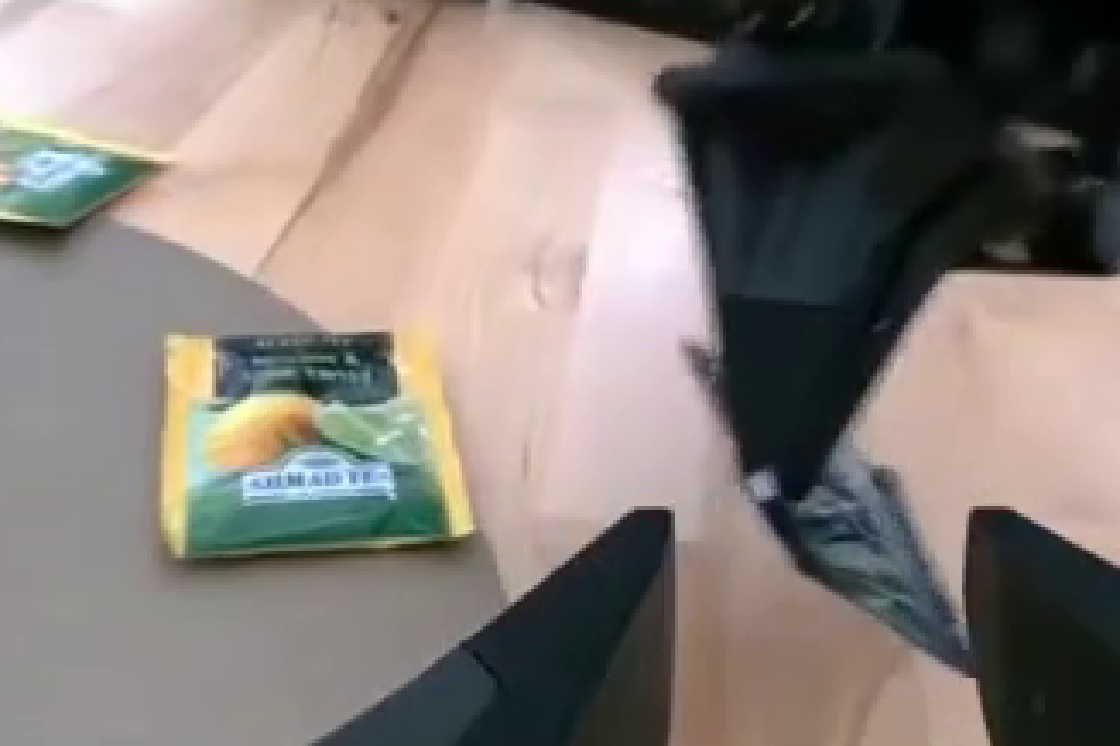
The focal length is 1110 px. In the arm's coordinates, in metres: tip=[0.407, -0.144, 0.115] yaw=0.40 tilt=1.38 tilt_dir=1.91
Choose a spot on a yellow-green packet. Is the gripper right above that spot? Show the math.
Yellow-green packet: at (309, 443)
Spot straight below the gripper: below the image
Offset right in the image ≈ -0.082 m
Offset up in the image ≈ 0.127 m
Image right, in the arm's axes = (cos(yaw), sin(yaw)) = (cos(0.40), sin(0.40)) = (0.921, 0.389)
Image up, in the arm's axes = (-sin(yaw), cos(yaw)) = (-0.389, 0.921)
Move = offset right × image right + offset up × image up = -0.082 × (0.921, 0.389) + 0.127 × (-0.389, 0.921) = (-0.125, 0.085) m
Goal = tip + move = (0.407, -0.144) + (-0.125, 0.085) = (0.282, -0.059) m
Distance to move = √((-0.125)² + 0.085²) = 0.151 m
Lined up (within 0.02 m)? 0.151 ≥ 0.02, so no
